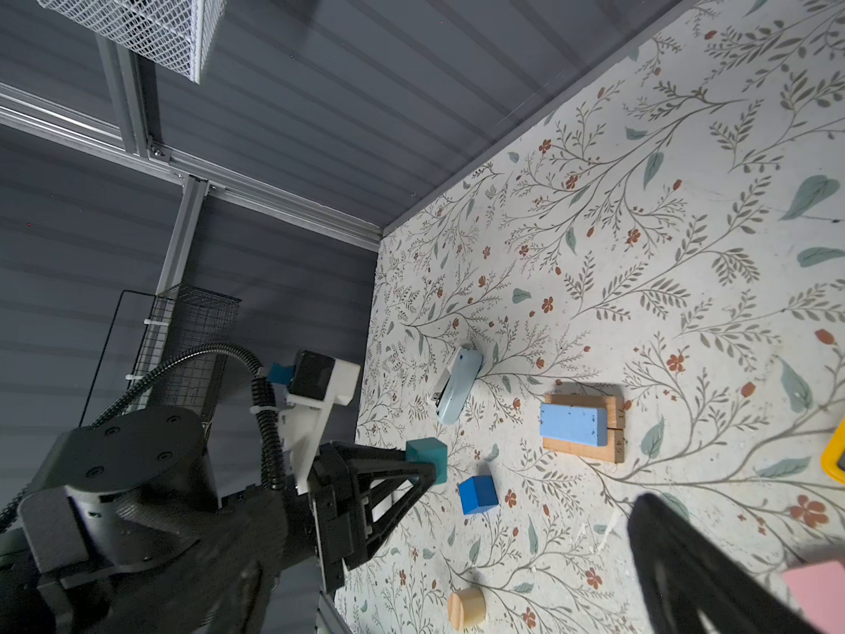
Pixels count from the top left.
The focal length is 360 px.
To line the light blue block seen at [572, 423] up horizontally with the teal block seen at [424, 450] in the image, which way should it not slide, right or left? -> right
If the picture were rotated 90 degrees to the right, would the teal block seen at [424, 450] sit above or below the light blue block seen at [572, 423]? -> above
